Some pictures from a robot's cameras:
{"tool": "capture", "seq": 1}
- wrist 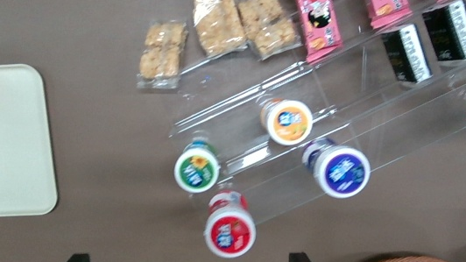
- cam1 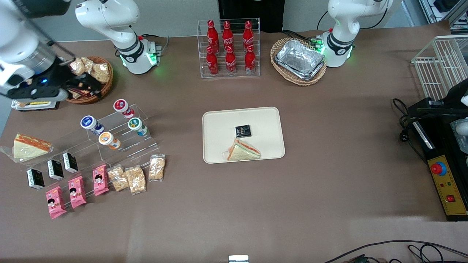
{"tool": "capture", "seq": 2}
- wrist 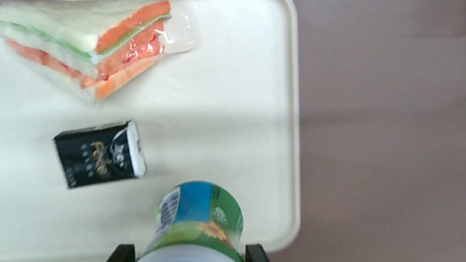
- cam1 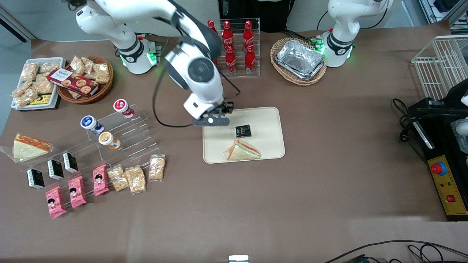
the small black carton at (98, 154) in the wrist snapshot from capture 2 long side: 8 cm
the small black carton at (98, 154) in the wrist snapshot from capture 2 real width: 5 cm
